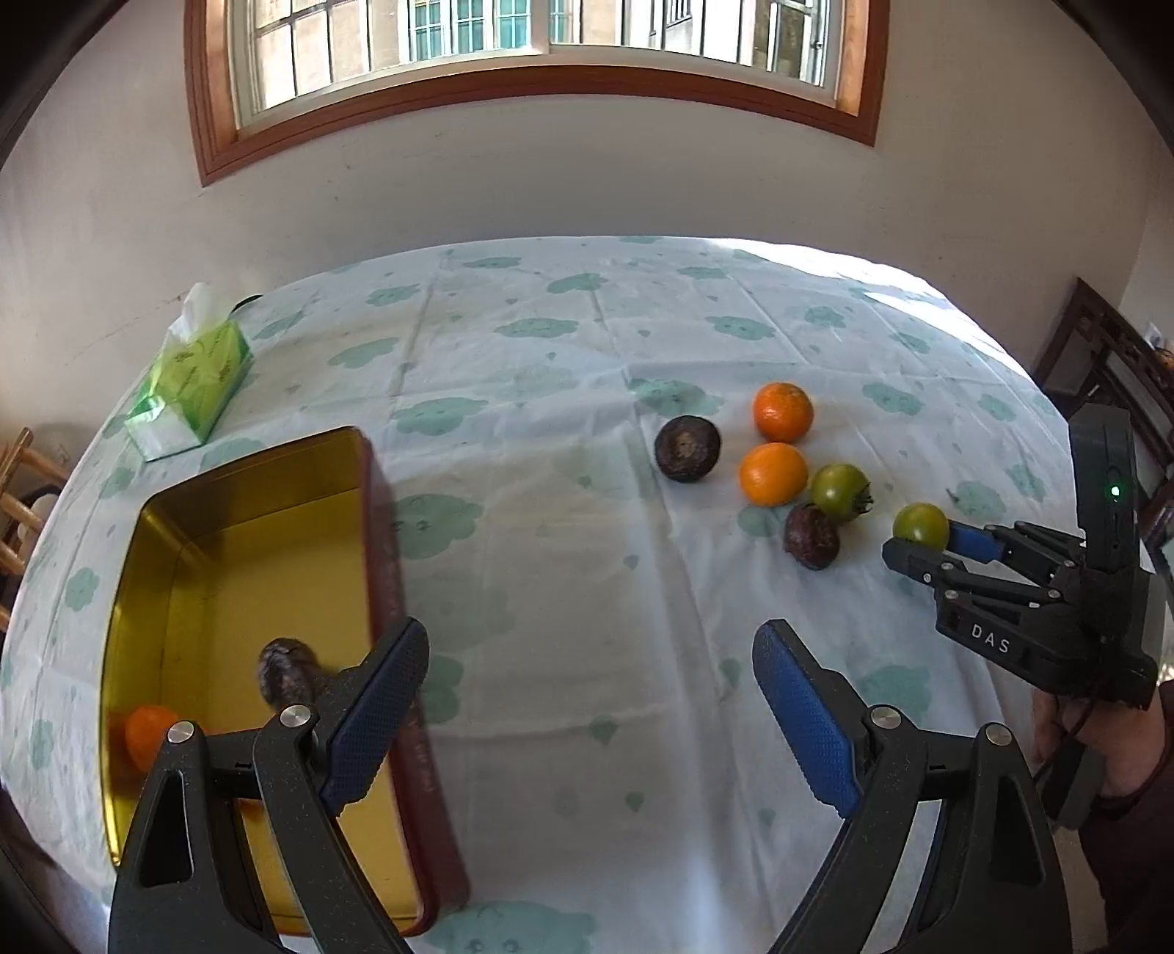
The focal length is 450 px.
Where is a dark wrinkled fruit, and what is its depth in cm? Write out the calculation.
Position in the image: (687, 445)
Opposite edges: (676, 481), (697, 417)
Apparent span = √((697 - 676)² + (481 - 417)²) = 67 px
Actual span ≈ 3.8 cm
Distance = focal length · actual span / apparent span = 450 · 3.8 / 67 = 25.5 cm
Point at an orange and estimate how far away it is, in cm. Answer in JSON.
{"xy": [772, 475], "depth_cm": 22.8}
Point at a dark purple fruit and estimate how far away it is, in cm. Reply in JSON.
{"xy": [291, 677], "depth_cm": 14.9}
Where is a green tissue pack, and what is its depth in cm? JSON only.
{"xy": [218, 352], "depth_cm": 29.8}
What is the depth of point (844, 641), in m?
0.191
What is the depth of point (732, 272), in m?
0.468
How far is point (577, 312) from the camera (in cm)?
38.5
